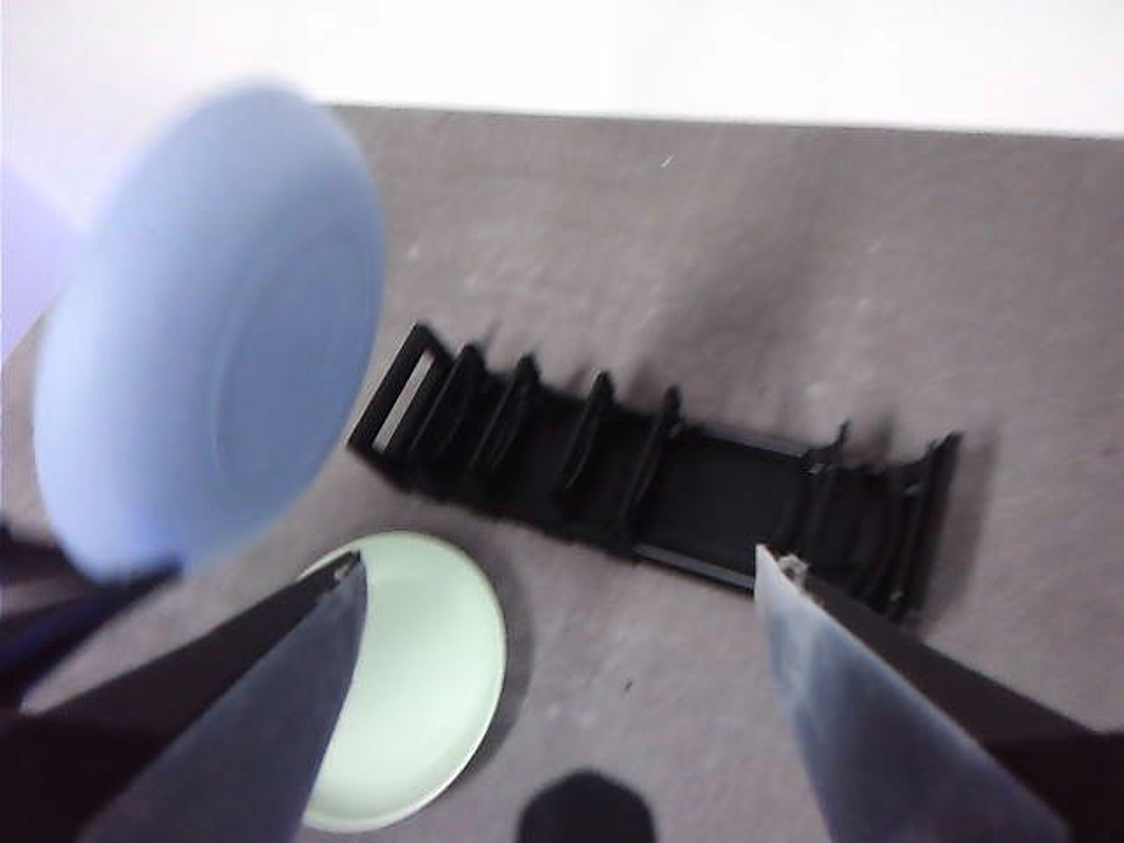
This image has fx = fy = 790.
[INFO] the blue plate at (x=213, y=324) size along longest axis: 198 mm
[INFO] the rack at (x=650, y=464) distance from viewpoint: 570 mm
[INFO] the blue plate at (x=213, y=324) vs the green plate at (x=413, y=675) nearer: the blue plate
